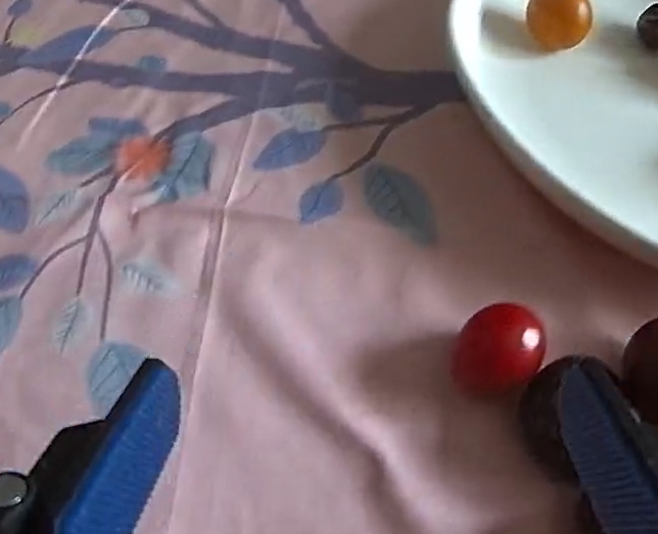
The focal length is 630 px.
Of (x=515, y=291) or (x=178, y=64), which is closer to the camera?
(x=515, y=291)

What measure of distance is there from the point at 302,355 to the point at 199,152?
4.14 inches

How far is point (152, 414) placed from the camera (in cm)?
10.9

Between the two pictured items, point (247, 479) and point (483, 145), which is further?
point (483, 145)

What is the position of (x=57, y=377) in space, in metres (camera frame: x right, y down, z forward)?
(-0.093, 0.040, 0.201)

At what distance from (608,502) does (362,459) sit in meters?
0.109

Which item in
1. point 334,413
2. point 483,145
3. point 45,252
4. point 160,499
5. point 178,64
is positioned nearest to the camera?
point 160,499

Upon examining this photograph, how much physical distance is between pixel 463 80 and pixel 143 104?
148mm

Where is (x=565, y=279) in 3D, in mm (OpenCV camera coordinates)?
(93, 6, 235)

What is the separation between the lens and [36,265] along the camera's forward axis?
0.741 feet

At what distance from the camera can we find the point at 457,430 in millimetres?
199

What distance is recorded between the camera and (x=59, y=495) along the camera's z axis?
7.9 centimetres

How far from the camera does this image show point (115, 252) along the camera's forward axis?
23.2 centimetres

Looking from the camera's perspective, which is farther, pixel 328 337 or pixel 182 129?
pixel 182 129

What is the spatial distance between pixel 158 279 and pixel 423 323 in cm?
9.8

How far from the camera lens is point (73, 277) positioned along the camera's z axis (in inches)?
8.83

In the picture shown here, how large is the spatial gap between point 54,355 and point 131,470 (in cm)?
12.5

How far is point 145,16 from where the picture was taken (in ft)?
1.066

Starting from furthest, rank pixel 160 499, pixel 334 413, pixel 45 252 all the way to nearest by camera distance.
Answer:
pixel 45 252 → pixel 334 413 → pixel 160 499

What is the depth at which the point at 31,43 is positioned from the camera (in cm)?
31.1

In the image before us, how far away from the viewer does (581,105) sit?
287mm

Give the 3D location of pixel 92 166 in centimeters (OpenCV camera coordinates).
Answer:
(-10.3, -4.2, 25.7)

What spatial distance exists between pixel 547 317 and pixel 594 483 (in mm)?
133
